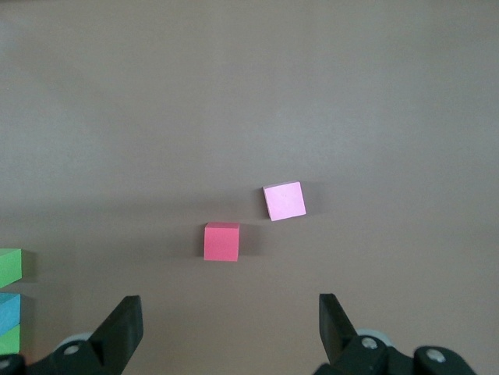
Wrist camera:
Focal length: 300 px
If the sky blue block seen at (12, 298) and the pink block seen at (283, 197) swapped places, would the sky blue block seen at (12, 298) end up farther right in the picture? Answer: Yes.
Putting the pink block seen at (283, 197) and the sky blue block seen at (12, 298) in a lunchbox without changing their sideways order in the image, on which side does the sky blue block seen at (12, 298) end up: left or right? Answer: Left.
